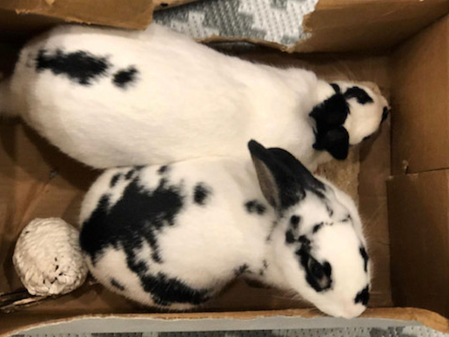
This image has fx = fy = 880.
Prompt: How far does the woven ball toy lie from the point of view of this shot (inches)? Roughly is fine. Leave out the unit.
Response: 34

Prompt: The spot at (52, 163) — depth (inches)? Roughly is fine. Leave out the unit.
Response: 37

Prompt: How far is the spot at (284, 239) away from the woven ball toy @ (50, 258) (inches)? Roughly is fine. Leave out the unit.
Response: 9

